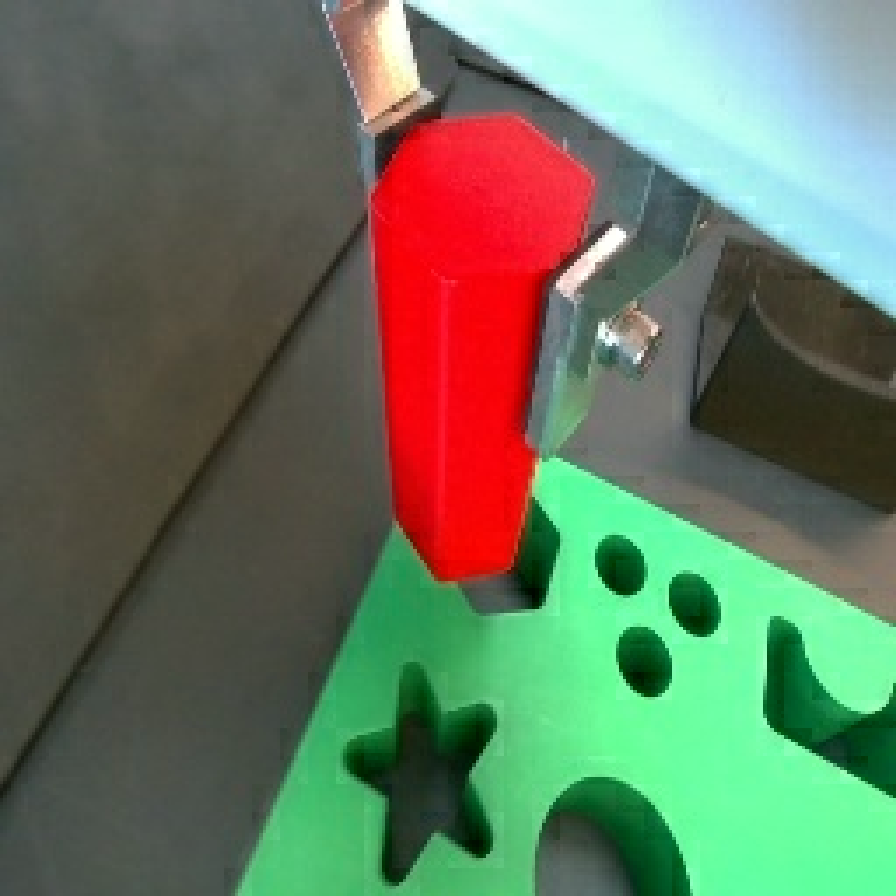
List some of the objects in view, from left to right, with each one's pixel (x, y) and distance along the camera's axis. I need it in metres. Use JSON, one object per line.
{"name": "green shape sorter board", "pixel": [722, 715], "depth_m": 0.207}
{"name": "dark brown plastic block", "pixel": [796, 372], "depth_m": 0.287}

